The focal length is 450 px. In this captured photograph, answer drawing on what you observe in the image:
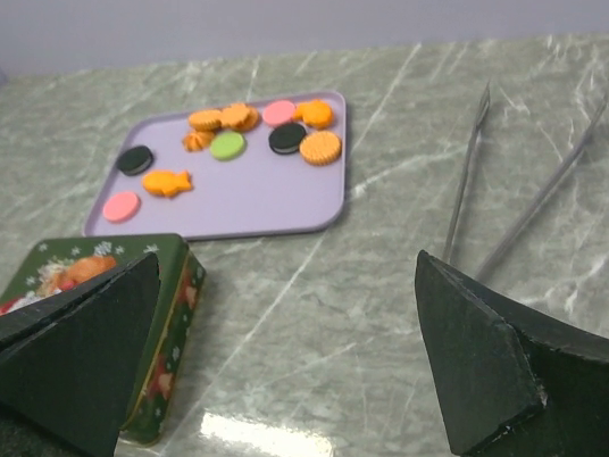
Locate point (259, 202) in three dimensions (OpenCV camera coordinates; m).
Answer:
(-0.049, -0.028, 0.489)

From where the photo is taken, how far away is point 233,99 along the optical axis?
627 mm

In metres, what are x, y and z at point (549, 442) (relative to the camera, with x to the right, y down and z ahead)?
(0.038, 0.033, 0.070)

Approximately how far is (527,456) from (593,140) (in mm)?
462

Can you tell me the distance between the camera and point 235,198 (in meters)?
0.502

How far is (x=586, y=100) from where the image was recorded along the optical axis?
47.7 cm

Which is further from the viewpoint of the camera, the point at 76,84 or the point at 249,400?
the point at 76,84

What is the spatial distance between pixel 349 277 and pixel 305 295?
43 mm

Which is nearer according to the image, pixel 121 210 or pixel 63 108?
pixel 121 210

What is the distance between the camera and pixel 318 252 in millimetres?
436

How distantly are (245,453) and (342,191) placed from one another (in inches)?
9.90

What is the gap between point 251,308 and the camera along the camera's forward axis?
0.416m

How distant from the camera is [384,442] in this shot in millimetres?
325

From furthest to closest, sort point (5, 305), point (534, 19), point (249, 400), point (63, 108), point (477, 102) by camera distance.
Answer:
1. point (63, 108)
2. point (534, 19)
3. point (477, 102)
4. point (5, 305)
5. point (249, 400)

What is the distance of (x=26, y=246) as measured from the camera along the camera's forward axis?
1.768 ft

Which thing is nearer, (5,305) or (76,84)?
(5,305)

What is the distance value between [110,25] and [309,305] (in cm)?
59.8

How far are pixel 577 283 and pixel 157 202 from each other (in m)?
0.435

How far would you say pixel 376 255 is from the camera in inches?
16.51

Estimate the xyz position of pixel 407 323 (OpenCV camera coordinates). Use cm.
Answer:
(8.5, 7.8, 37.3)

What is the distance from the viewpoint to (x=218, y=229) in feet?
1.578

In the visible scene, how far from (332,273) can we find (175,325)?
14.7cm

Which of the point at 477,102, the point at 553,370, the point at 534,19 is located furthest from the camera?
the point at 534,19
